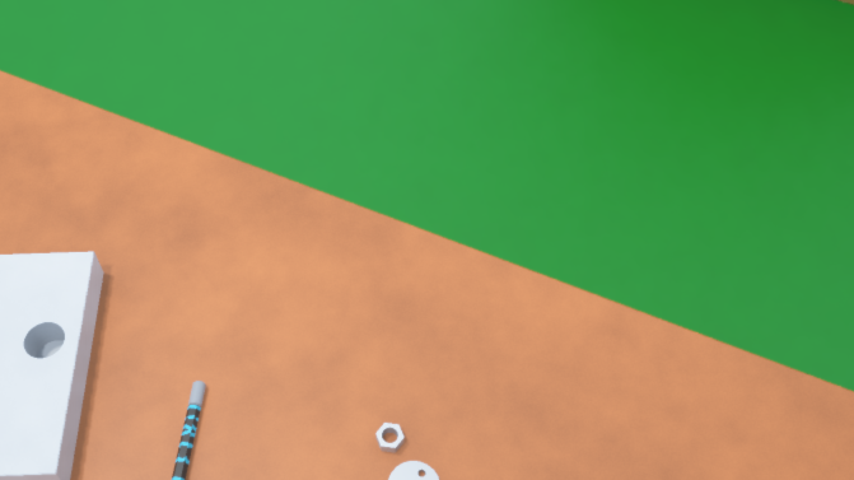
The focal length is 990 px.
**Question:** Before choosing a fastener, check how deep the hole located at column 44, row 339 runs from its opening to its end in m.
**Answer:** 0.021

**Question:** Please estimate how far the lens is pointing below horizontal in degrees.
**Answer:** 56

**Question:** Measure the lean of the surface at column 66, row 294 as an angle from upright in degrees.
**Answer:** 90

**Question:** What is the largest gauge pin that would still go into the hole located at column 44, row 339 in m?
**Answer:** 0.022

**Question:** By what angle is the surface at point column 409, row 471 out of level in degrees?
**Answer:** 0

